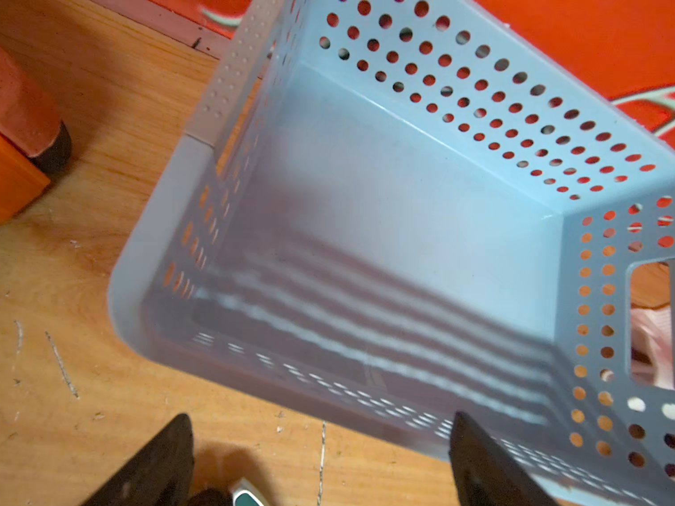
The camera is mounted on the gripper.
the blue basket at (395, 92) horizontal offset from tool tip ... 6 cm right
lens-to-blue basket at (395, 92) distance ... 22 cm
